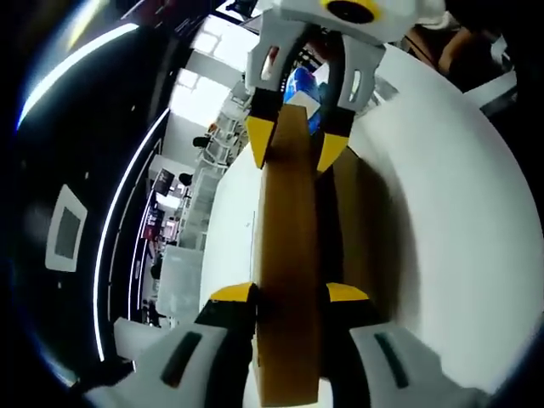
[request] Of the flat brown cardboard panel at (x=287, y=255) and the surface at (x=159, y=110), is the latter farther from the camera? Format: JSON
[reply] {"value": true}
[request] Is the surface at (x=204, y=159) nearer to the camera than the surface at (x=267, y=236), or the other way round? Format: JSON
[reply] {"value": "surface at (x=267, y=236)"}
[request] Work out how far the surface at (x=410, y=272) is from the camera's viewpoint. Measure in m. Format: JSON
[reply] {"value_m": 0.159}
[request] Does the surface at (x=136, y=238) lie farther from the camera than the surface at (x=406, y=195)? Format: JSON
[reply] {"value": true}
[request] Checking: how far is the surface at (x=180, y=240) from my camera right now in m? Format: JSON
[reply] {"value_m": 2.100}
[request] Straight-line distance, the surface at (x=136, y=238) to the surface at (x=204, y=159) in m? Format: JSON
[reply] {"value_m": 3.713}
